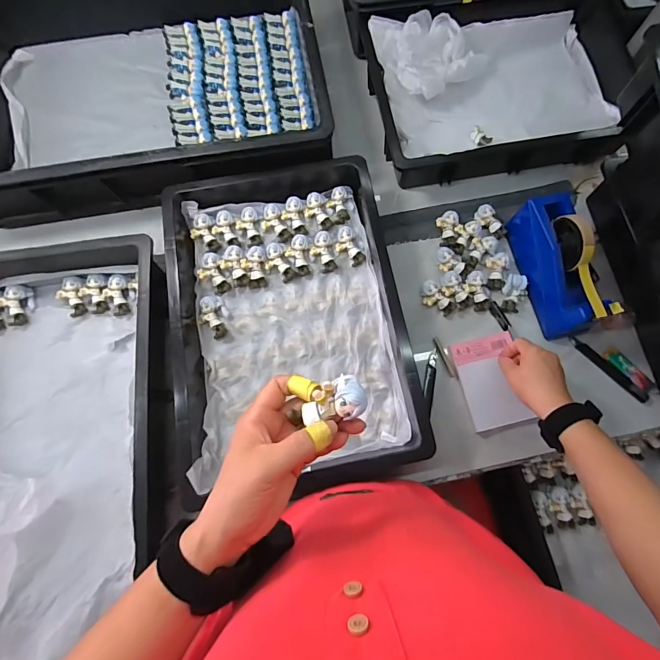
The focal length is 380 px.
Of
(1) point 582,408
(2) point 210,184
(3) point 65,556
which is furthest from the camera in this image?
(2) point 210,184

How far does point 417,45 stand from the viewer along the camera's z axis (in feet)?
2.00

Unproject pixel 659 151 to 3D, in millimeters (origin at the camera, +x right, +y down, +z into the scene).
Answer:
(374, -203, 390)

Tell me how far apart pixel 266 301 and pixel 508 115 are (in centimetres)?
55.2

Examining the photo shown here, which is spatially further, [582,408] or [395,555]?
[582,408]

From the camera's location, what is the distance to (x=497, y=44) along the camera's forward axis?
2.141ft

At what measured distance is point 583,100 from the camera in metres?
0.64

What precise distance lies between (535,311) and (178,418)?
539 millimetres

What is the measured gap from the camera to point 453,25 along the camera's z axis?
59.9 cm

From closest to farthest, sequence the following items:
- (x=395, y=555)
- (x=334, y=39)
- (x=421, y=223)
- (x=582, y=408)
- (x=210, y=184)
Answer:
(x=395, y=555), (x=582, y=408), (x=210, y=184), (x=421, y=223), (x=334, y=39)

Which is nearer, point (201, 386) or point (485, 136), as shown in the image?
point (201, 386)

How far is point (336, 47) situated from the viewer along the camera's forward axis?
2.656 feet

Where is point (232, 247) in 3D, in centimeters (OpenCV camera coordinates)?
(-14.3, -12.7, 57.7)

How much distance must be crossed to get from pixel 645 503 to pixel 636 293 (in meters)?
0.36

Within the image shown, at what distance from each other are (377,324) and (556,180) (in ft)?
1.41

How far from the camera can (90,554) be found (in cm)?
48.7

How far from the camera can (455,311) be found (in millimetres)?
598

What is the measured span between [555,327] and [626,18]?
1.834ft

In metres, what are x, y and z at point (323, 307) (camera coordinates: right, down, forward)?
(-0.007, -0.037, 0.581)

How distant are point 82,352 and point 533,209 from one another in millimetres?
709

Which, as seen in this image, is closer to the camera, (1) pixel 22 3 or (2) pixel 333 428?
(2) pixel 333 428

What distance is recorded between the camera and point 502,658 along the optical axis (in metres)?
0.19

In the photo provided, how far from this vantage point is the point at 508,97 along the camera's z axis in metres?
0.66
